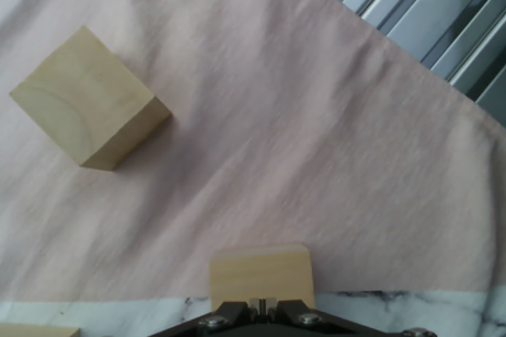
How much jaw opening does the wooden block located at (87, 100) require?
2.9 inches
